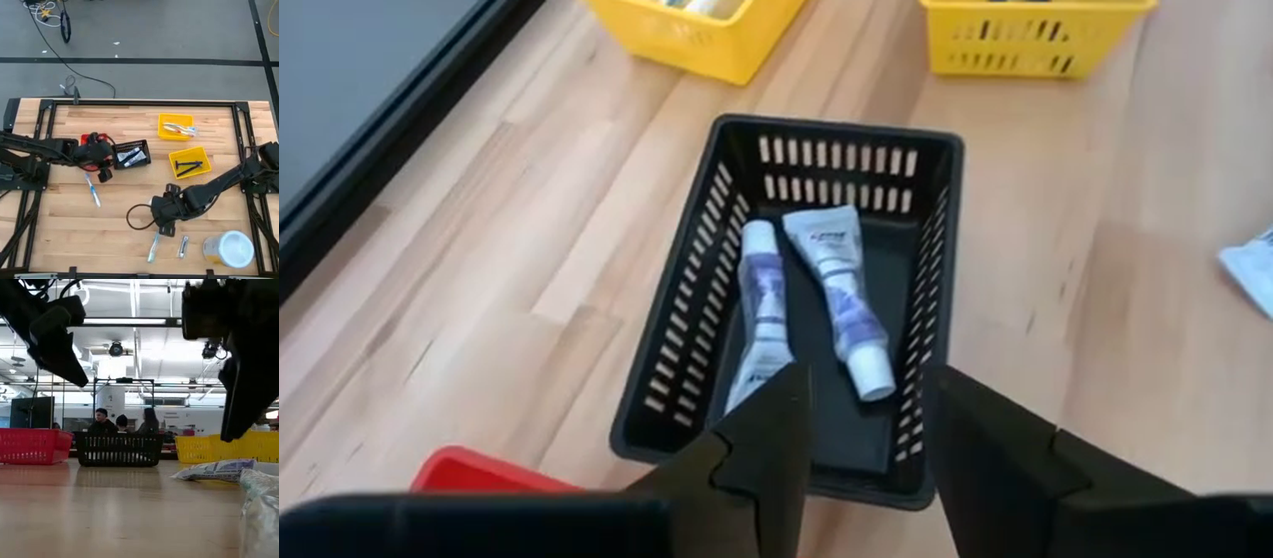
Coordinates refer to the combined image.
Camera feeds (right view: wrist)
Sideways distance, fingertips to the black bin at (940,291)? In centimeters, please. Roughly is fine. 4 cm right
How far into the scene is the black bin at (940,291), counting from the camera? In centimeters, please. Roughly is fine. 21 cm
